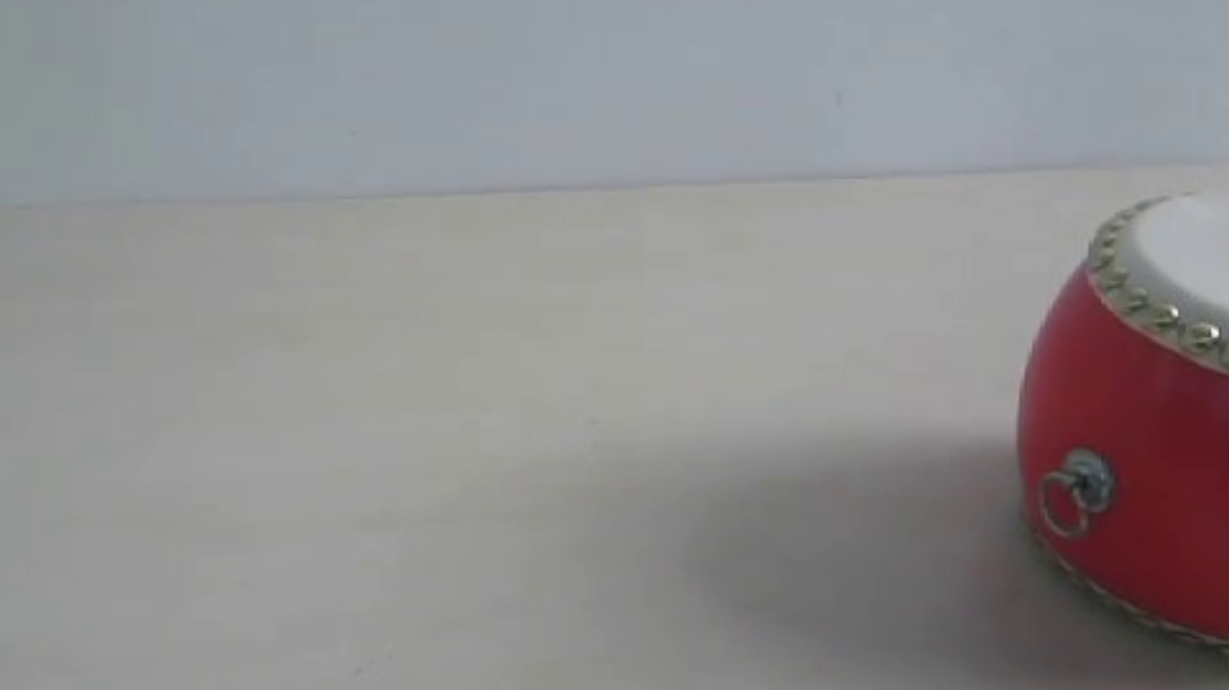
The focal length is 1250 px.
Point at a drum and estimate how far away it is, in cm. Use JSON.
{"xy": [1214, 435], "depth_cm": 32.3}
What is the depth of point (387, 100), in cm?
62.4
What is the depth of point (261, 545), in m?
0.413
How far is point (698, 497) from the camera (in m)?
0.434
